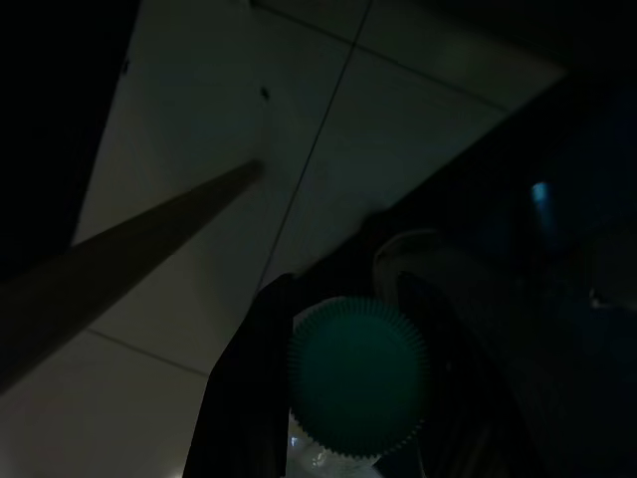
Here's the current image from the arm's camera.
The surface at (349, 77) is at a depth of 61.4cm.
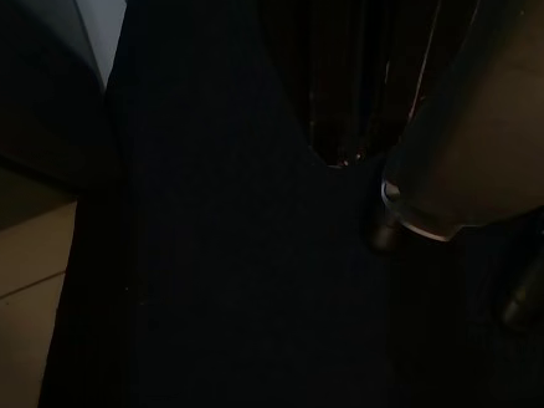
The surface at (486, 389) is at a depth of 56.9cm.
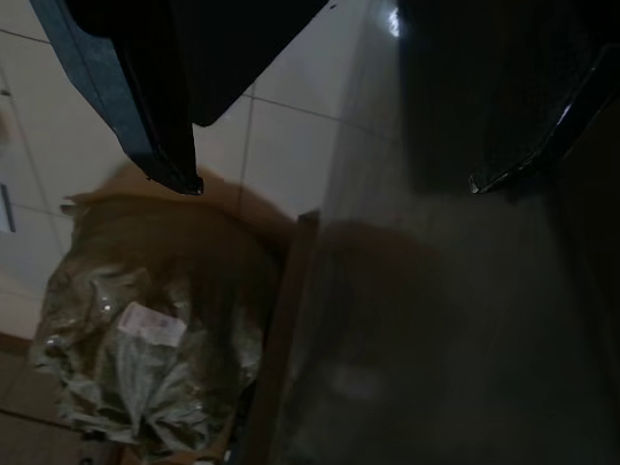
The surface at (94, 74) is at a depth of 7.2cm.
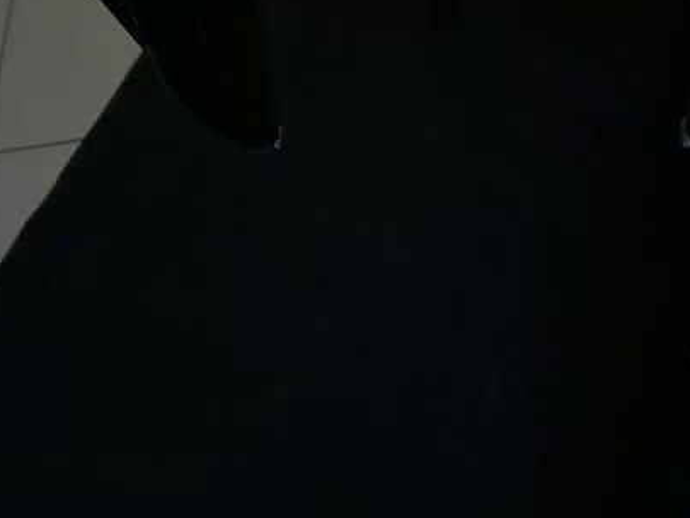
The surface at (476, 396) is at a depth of 35.2cm.
